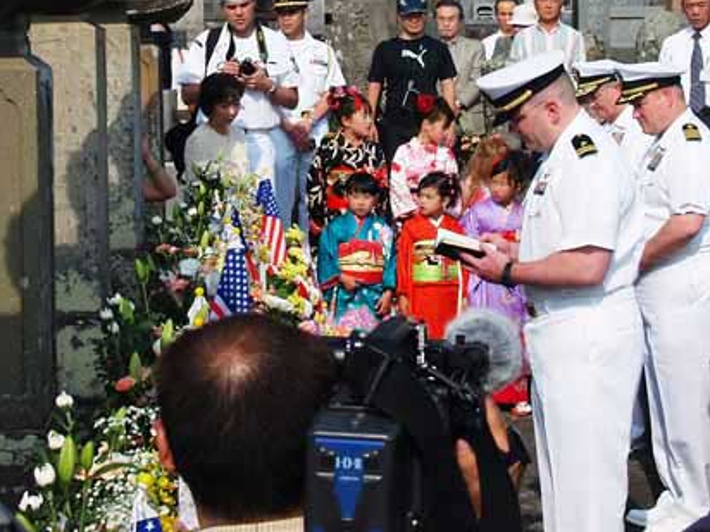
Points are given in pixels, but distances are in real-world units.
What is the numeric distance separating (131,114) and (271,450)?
5901 mm

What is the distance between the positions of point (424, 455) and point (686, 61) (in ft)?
33.7

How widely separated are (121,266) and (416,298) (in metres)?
1.81

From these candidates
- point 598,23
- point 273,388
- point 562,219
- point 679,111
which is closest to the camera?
point 273,388

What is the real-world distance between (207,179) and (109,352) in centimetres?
279

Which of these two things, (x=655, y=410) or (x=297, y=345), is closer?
(x=297, y=345)

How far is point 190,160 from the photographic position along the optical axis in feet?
34.9

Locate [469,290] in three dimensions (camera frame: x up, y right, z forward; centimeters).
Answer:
(-12, 58, 1013)

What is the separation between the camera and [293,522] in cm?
318

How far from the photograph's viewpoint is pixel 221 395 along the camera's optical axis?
3131mm

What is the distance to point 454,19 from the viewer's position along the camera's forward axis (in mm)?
15858

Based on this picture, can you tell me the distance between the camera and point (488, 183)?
33.5 feet

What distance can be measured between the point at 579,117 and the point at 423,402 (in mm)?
3249

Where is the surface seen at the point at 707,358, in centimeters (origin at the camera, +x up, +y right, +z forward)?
(-36, 137, 784)

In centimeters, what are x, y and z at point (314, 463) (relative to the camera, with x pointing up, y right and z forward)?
(-29, -6, 298)

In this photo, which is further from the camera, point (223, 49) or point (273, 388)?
point (223, 49)

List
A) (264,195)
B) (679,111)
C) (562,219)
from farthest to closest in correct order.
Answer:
1. (264,195)
2. (679,111)
3. (562,219)

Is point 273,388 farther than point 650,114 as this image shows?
No

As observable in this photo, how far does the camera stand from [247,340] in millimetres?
3168

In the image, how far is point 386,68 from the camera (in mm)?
13612

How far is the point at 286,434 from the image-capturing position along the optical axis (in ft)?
10.2

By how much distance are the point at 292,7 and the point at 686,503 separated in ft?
18.4

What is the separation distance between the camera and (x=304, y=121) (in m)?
12.1
